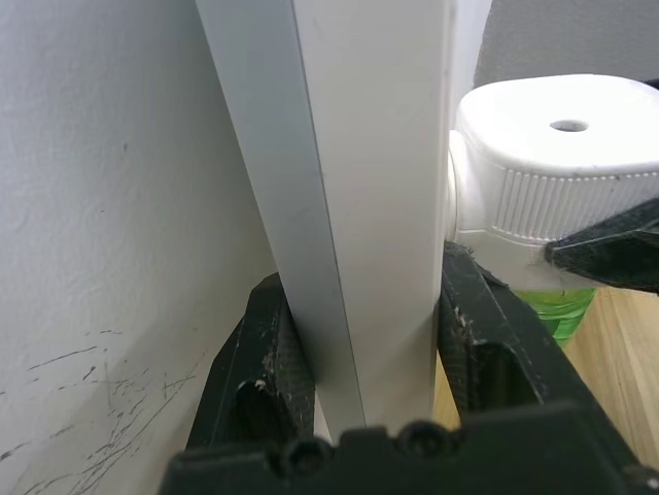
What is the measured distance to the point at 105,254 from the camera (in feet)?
0.267

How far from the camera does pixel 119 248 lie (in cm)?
8.4

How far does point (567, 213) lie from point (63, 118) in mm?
103

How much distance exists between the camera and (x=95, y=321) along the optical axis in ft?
0.271

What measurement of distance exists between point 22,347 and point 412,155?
0.247ft

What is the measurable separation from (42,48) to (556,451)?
0.318 ft

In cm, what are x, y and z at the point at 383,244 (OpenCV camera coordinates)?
(0.8, 0.0, 6.4)

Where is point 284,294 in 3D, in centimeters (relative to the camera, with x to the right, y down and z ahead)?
(-0.9, 1.0, 8.2)

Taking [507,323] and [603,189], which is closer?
[507,323]

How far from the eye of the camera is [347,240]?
0.208 feet

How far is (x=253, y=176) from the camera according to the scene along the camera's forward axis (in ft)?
0.210

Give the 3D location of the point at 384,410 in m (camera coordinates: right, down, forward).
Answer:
(0.012, 0.037, 0.091)

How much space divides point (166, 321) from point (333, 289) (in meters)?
0.051

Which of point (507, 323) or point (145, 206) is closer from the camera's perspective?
point (507, 323)

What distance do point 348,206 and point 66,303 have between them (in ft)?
0.191

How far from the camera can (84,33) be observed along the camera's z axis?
0.227 feet

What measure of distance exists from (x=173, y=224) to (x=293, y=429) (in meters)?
0.052

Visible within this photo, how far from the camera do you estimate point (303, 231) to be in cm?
6.5

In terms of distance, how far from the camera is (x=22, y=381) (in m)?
0.073

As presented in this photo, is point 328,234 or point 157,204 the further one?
point 157,204

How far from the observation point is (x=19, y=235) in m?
0.067
